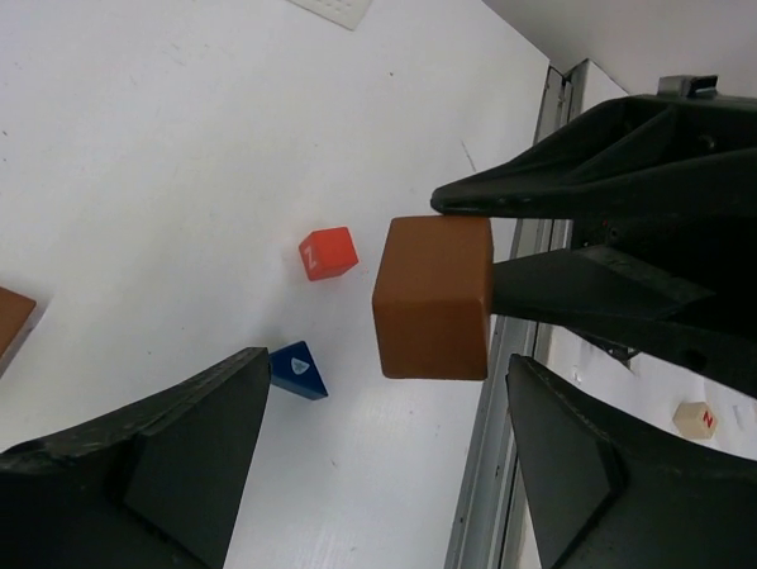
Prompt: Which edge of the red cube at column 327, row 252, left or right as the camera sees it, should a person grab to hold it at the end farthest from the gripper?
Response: left

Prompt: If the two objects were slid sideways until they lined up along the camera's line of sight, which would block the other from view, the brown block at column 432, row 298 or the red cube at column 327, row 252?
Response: the brown block

